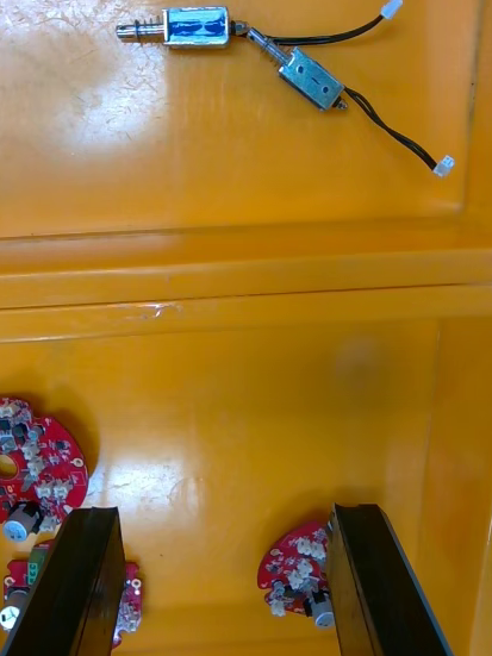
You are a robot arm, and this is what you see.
How much more distant than the point at <397, 64> is the point at <411, 480>?
It's 0.088 m farther away.
The point at <263, 202> and the point at <279, 583>: which of them is farther from the lens?
It's the point at <279, 583>.
What's the distance to the point at <391, 198> from the camera position?
Depth: 0.250 m.
Is it more than 0.1 m from the camera to the point at <220, 350>? Answer yes or no.
Yes
What's the range from the camera to the point at <319, 542>?
0.310 m or so.
Estimate the distance that separates the point at <263, 202> and the point at <319, 542>.
It's about 0.217 m.
